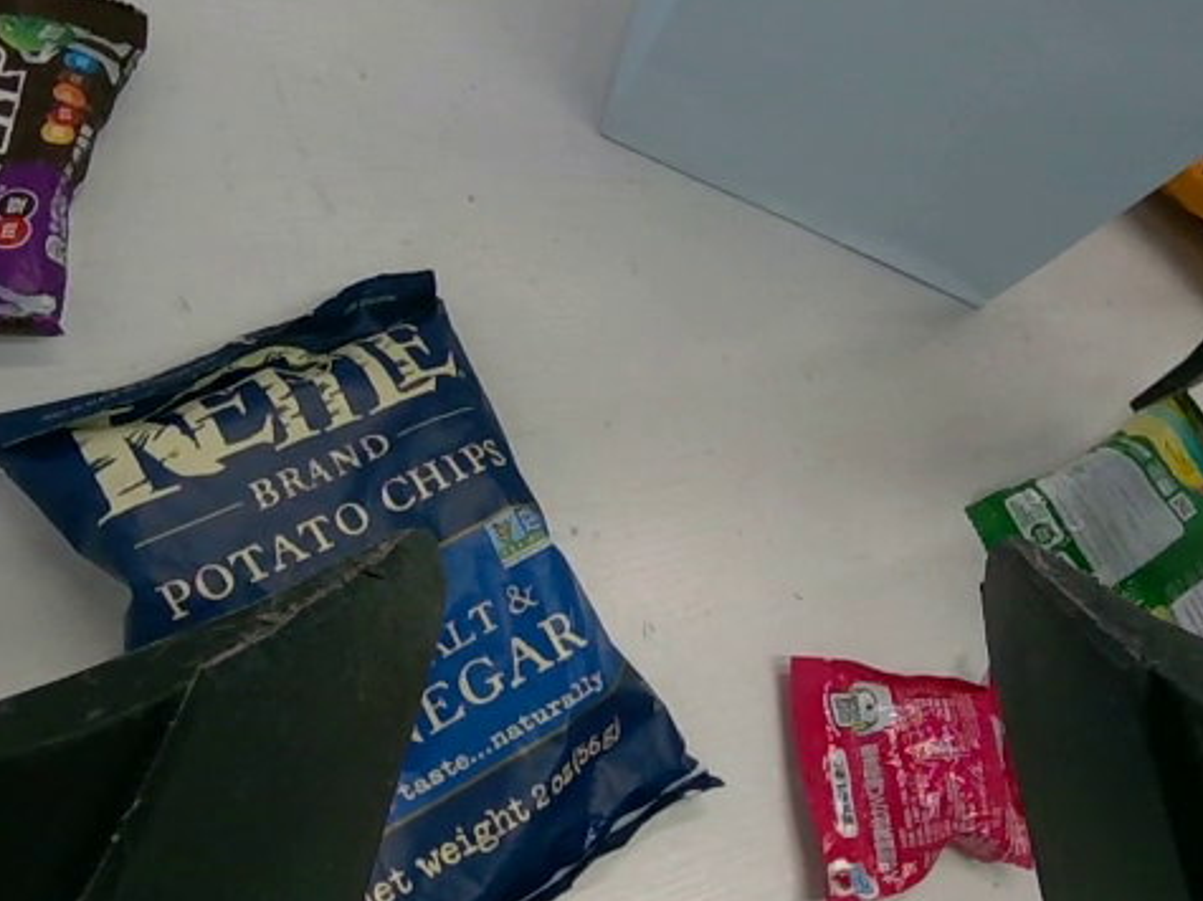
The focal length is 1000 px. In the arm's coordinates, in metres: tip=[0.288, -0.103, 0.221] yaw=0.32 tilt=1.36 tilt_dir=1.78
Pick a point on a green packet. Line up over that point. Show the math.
Green packet: at (1158, 515)
Spot straight below the gripper: (443, 733)
Gap right in the image ≈ 0.313 m
Gap up in the image ≈ 0.126 m
Image right, in the arm's axes = (cos(yaw), sin(yaw)) = (cos(0.32), sin(0.32)) = (0.949, 0.315)
Image up, in the arm's axes = (-sin(yaw), cos(yaw)) = (-0.315, 0.949)
Move = gap right · image right + gap up · image up = 0.313 · (0.949, 0.315) + 0.126 · (-0.315, 0.949) = (0.257, 0.218) m
Goal = tip + move = (0.288, -0.103) + (0.257, 0.218) = (0.545, 0.115) m
Length of the move = √(0.257² + 0.218²) = 0.337 m
Lined up before the move (within 0.02 m)? 0.337 ≥ 0.02, so no
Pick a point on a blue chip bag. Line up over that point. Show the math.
Blue chip bag: at (224, 477)
Spot straight below the gripper: (443, 733)
Gap right in the image ≈ -0.072 m
Gap up in the image ≈ 0.061 m
Image right, in the arm's axes = (cos(yaw), sin(yaw)) = (cos(0.32), sin(0.32)) = (0.949, 0.315)
Image up, in the arm's axes = (-sin(yaw), cos(yaw)) = (-0.315, 0.949)
Move = gap right · image right + gap up · image up = -0.072 · (0.949, 0.315) + 0.061 · (-0.315, 0.949) = (-0.088, 0.035) m
Goal = tip + move = (0.288, -0.103) + (-0.088, 0.035) = (0.200, -0.068) m
Length of the move = √((-0.088)² + 0.035²) = 0.095 m
Lined up before the move (within 0.02 m)? 0.095 ≥ 0.02, so no
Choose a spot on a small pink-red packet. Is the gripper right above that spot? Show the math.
Small pink-red packet: at (905, 760)
Spot straight below the gripper: (443, 733)
Gap right in the image ≈ 0.176 m
Gap up in the image ≈ 0.007 m (measured parallel to the ground, though from here the point appears below the landing spot)
Image right, in the arm's axes = (cos(yaw), sin(yaw)) = (cos(0.32), sin(0.32)) = (0.949, 0.315)
Image up, in the arm's axes = (-sin(yaw), cos(yaw)) = (-0.315, 0.949)
Move = gap right · image right + gap up · image up = 0.176 · (0.949, 0.315) + 0.007 · (-0.315, 0.949) = (0.165, 0.062) m
Goal = tip + move = (0.288, -0.103) + (0.165, 0.062) = (0.453, -0.041) m
Length of the move = √(0.165² + 0.062²) = 0.176 m
Lined up (within 0.02 m)? 0.176 ≥ 0.02, so no
